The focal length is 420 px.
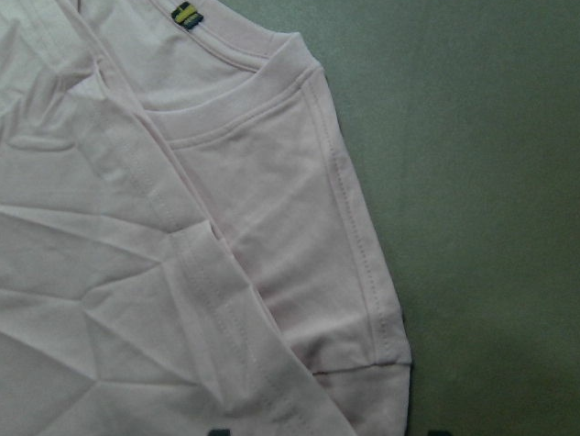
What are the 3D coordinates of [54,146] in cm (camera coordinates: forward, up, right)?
(22.2, 3.7, -12.3)

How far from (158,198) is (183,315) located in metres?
0.056

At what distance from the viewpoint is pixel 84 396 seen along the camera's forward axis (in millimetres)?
181

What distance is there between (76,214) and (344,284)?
135mm

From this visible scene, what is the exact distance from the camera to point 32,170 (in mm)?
221

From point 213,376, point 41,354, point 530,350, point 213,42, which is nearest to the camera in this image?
point 530,350

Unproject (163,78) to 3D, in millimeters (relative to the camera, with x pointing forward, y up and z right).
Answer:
(216, 71, -64)

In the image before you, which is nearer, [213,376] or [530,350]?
[530,350]

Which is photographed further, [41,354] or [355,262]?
[41,354]

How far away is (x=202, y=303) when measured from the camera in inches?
7.07

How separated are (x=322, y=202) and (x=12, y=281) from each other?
15.7 cm

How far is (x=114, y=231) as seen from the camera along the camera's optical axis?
0.656ft

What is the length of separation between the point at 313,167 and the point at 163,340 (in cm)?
9.8

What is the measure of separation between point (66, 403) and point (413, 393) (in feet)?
0.476

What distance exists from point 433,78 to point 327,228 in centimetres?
7.9

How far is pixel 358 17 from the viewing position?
0.197 metres

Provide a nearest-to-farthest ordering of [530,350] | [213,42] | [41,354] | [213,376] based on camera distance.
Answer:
[530,350], [213,376], [41,354], [213,42]

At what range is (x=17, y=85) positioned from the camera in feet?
0.785

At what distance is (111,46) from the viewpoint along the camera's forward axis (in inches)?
9.06

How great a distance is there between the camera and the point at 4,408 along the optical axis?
0.190m

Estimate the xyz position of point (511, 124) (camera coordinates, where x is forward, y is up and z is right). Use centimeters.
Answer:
(16.8, 3.7, 8.8)

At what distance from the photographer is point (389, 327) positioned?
0.519 feet
